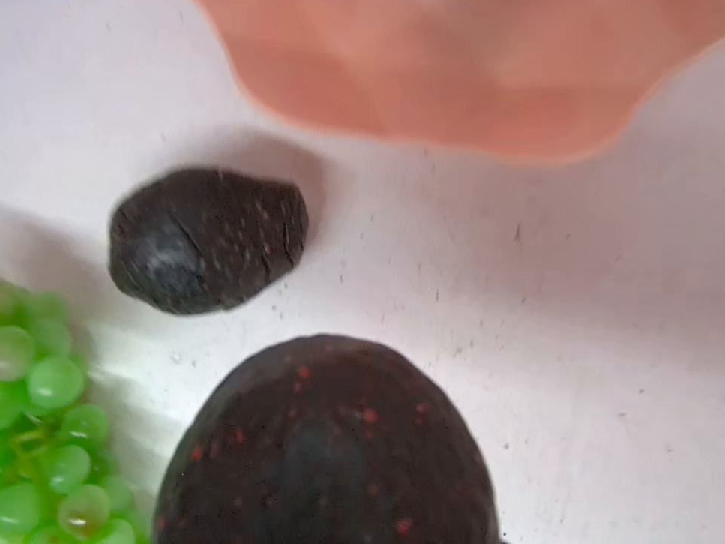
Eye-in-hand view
(1) Compute the depth of pixel (463, 197) in camera coordinates. Give it in millimeters.
Solution: 232mm.
(2) Please report the distance between the lens and the peach fruit bowl at (408, 55). Give it in millimeters.
Solution: 215mm.
(3) What's the range from the camera to pixel (99, 128), in millimeters?
Solution: 234mm.
(4) Would you say pixel (704, 355) or the dark avocado at (325, 499) is farther from the camera?
Solution: Pixel (704, 355).
(5) Which is more close to camera, pixel (535, 512) or pixel (202, 282)?
Solution: Pixel (202, 282).
(6) Please tell me the depth of pixel (687, 373) as seen from the camera. Give it in millimeters.
Solution: 229mm.
(7) Is the camera more than 340mm away from pixel (601, 290)?
Solution: No.
